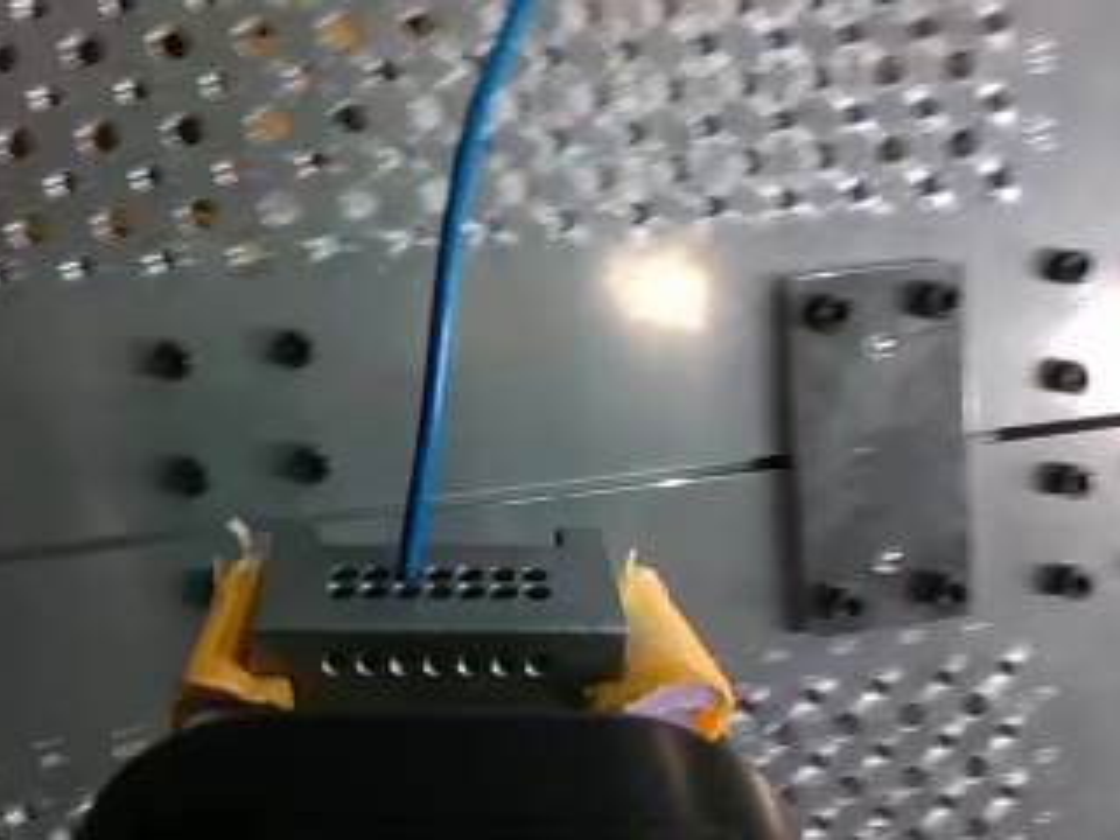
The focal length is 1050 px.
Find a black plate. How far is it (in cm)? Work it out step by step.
Location: (880, 449)
Edges: (868, 264), (873, 628)
Apparent size = √((873 − 868)² + (628 − 264)²) = 364 px
Actual size ≈ 10.0 cm
Depth = focal length × actual size / apparent size = 1050 × 10.0 / 364 = 28.8 cm
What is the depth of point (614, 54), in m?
0.264
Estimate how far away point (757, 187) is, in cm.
27.5
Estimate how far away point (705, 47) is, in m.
0.267
